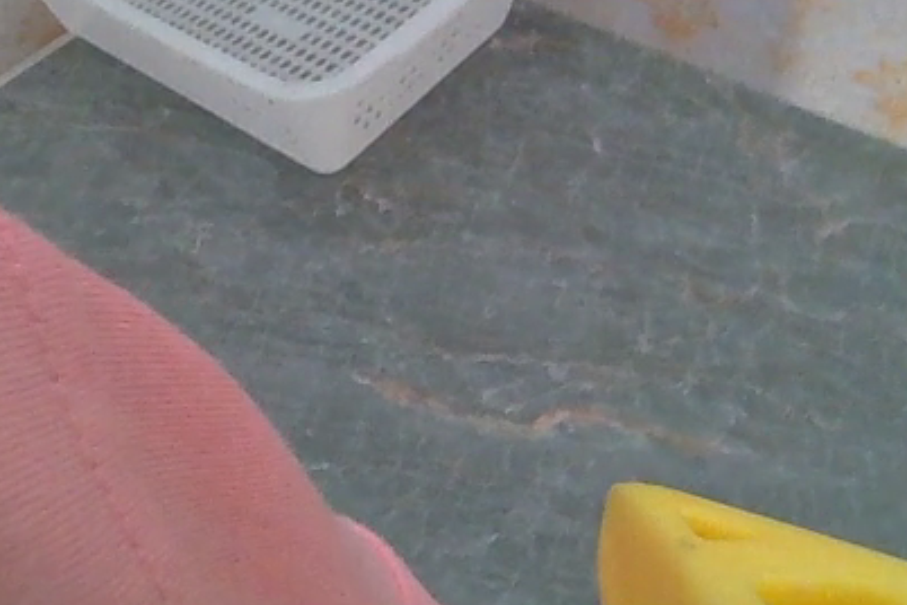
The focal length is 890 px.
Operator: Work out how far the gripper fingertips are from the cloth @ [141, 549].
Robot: 35 mm.
